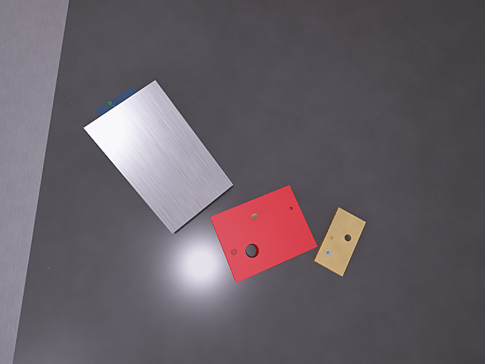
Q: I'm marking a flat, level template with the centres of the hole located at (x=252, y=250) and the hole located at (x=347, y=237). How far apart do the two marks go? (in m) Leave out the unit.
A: 0.18
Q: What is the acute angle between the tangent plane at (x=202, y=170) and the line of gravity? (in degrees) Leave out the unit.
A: 70
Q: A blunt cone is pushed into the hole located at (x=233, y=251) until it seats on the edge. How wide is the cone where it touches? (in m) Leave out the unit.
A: 0.01
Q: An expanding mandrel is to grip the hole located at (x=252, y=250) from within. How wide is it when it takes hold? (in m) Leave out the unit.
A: 0.02
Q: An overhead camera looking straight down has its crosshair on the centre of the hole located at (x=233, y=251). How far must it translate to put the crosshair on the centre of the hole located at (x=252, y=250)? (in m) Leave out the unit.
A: 0.03
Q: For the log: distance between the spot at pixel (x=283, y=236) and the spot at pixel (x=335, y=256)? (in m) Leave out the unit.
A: 0.11
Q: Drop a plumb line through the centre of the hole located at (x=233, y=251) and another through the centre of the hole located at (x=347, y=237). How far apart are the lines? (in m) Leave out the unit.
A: 0.21
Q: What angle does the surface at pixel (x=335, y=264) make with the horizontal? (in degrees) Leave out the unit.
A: 0
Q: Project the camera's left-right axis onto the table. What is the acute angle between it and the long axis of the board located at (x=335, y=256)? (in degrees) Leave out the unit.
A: 61
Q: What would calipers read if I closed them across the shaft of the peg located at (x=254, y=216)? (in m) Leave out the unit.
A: 0.01
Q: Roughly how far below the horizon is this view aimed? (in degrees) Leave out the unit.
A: 76
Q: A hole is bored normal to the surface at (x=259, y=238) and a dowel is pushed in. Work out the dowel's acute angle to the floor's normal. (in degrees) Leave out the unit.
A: 0
